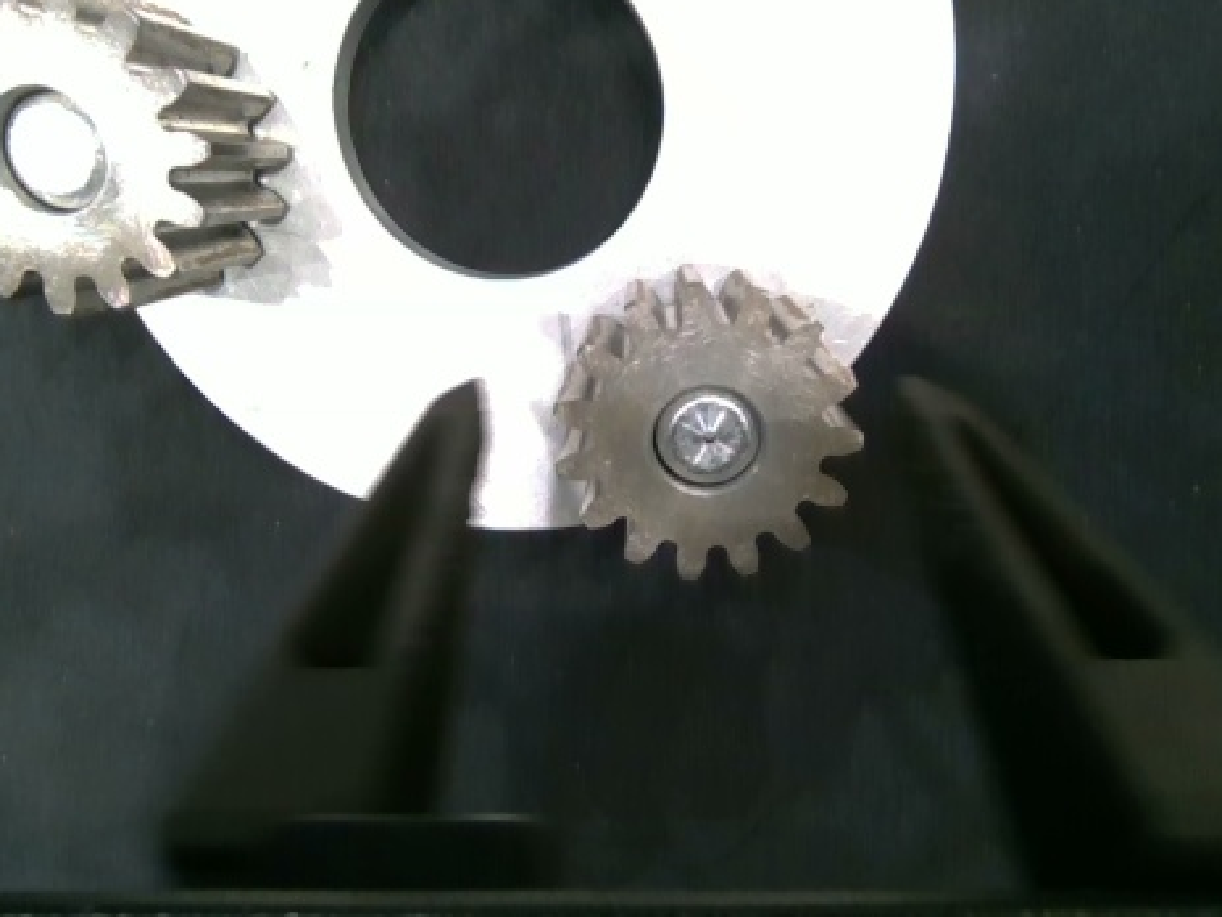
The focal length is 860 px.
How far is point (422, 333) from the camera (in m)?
0.140
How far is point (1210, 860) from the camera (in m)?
0.063
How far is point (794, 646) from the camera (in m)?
0.163
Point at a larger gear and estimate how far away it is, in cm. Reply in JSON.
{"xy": [709, 430], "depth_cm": 11.9}
